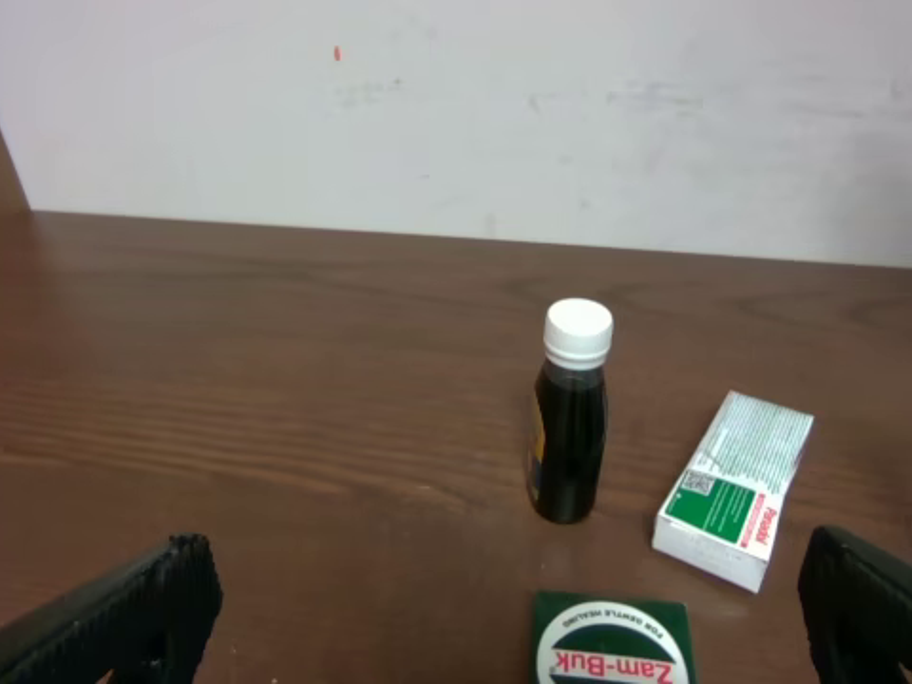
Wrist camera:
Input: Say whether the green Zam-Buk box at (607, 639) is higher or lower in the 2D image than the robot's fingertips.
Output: lower
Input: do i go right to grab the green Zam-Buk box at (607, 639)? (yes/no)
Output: yes
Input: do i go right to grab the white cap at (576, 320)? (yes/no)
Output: yes
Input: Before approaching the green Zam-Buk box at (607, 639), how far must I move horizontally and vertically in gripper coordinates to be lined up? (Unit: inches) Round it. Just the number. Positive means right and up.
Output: 2, -5
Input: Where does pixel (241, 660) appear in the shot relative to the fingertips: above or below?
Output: below
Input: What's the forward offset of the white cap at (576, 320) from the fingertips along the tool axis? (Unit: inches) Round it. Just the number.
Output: 7
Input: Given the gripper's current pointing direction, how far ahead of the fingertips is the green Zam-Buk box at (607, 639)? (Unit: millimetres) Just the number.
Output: 91
